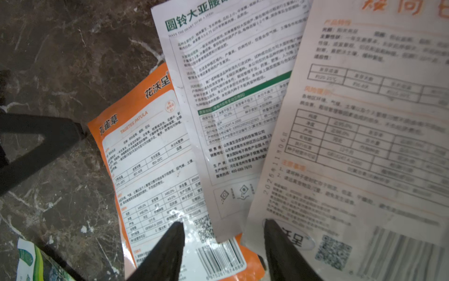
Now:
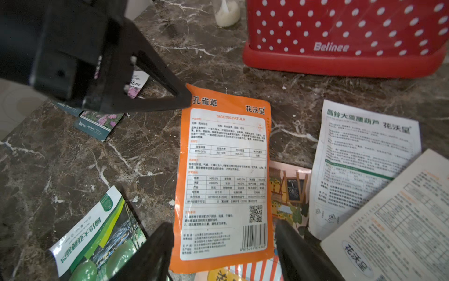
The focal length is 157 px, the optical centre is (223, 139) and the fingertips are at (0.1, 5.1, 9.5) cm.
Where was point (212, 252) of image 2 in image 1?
out of view
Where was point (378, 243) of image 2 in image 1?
[303, 194]
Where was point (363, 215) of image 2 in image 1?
[272, 165]
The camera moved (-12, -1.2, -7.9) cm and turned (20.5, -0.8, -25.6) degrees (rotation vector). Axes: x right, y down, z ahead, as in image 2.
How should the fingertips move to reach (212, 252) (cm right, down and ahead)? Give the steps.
Match in image 1: out of view, so can't triangulate
Depth by eye ~ 14.8 cm
Right of the camera ~ -1.0 cm
Down from the camera ~ 9.9 cm
Offset = (right, down, depth) - fingertips = (-1.0, 9.9, 14.8) - (0.1, 5.1, 9.5) = (-1.1, 4.8, 5.3) cm
Between the fingers? no
